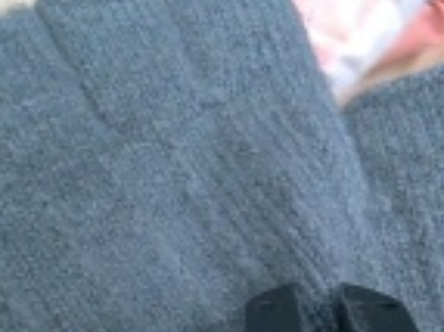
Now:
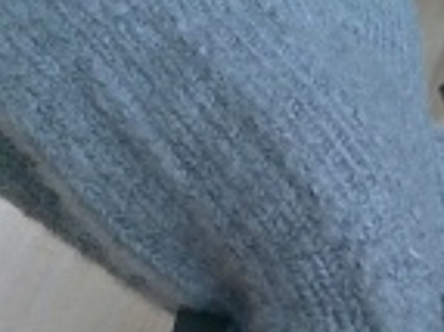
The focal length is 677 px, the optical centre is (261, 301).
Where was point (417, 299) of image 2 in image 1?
moved
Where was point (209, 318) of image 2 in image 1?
on the gripper
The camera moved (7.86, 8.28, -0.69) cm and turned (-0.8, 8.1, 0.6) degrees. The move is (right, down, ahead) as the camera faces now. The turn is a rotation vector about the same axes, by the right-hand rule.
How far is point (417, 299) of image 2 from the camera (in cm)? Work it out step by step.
Match in image 1: it moved, so can't triangulate
Estimated depth: about 8.7 cm
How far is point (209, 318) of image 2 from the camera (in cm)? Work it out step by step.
Match in image 1: it moves with the camera, so can't triangulate
Estimated depth: about 9.2 cm
